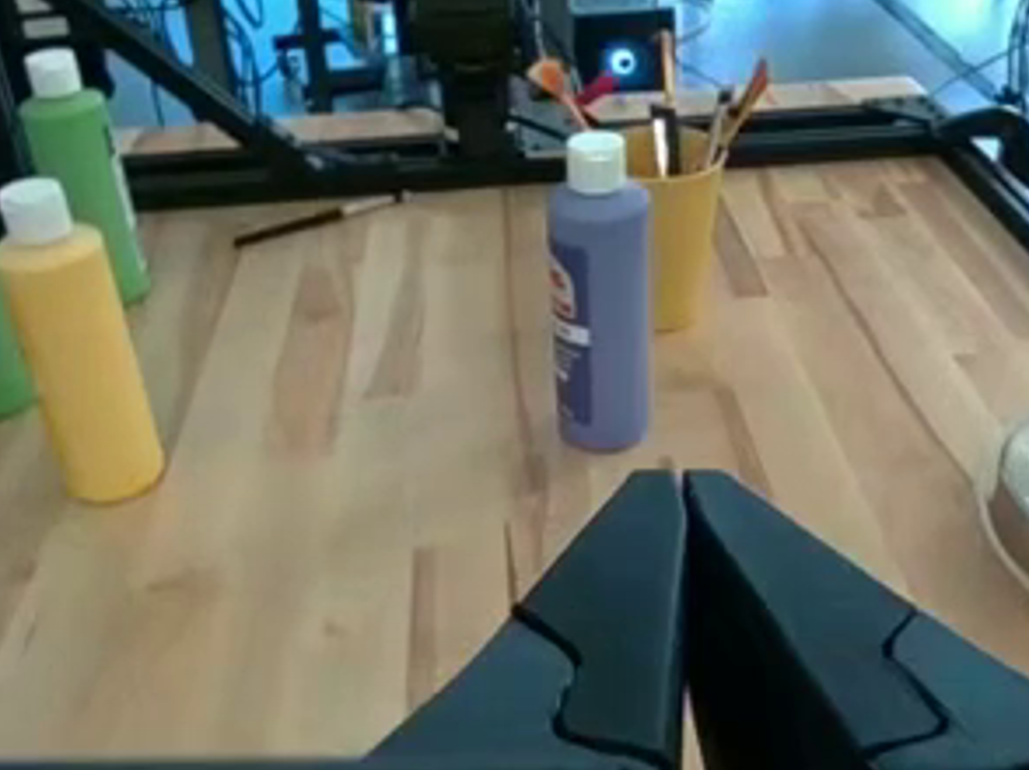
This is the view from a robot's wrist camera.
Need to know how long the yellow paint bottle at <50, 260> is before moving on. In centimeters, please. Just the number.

16.4

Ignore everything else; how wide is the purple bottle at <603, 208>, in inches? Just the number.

1.8

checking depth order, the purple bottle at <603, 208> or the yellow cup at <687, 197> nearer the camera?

purple bottle

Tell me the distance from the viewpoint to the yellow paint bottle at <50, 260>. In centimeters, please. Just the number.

50.1

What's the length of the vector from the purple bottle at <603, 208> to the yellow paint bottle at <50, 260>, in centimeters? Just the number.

24.7

